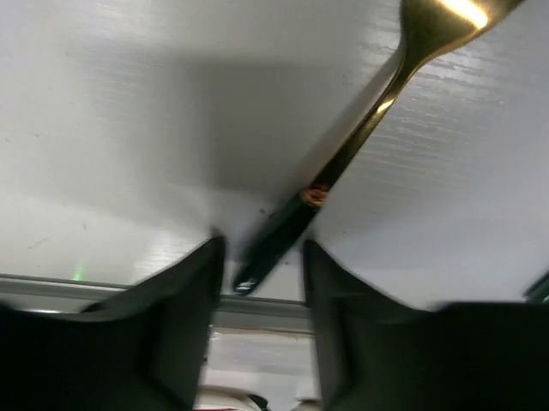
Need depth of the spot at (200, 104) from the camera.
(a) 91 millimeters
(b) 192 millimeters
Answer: a
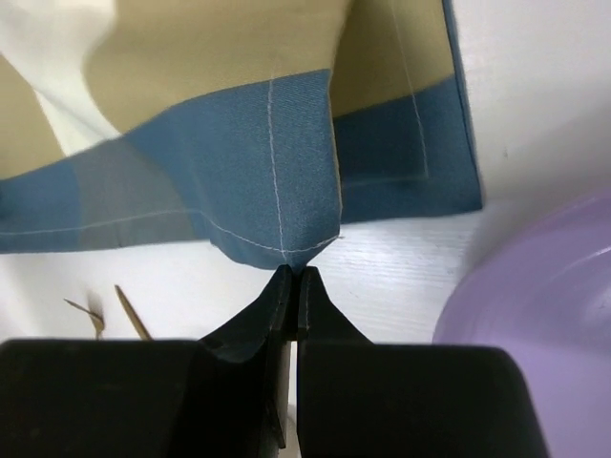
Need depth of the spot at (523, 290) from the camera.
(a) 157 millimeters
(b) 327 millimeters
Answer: a
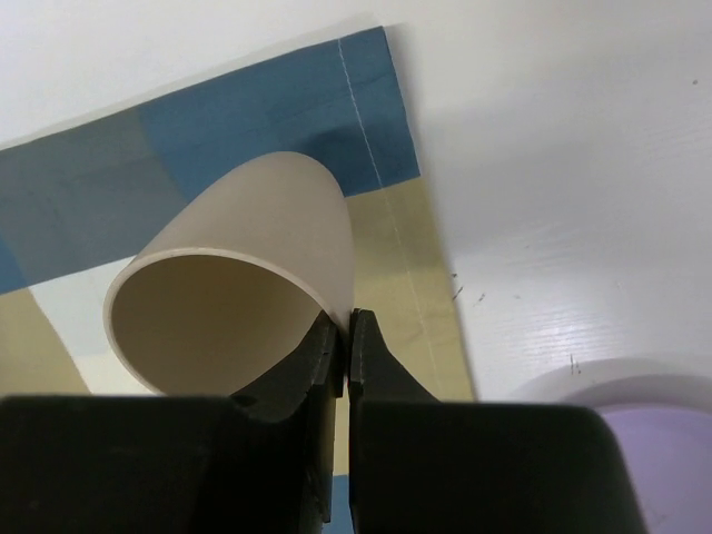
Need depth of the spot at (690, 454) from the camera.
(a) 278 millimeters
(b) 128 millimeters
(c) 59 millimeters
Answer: a
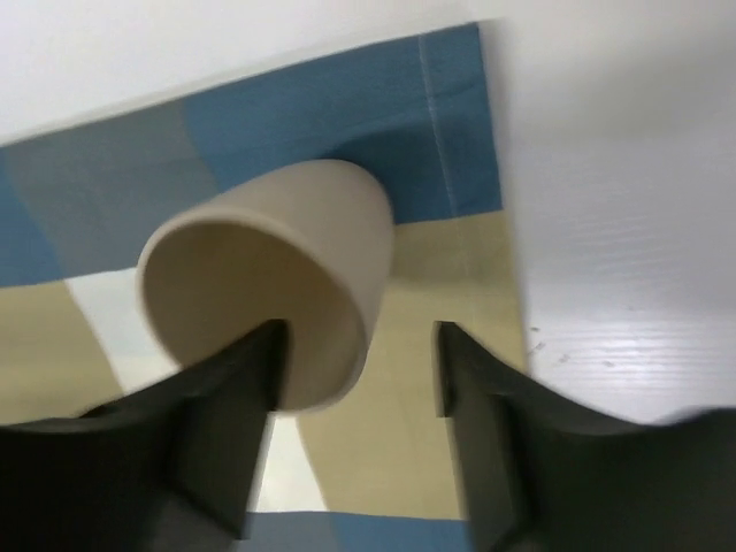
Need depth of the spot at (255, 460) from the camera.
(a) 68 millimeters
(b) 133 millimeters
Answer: b
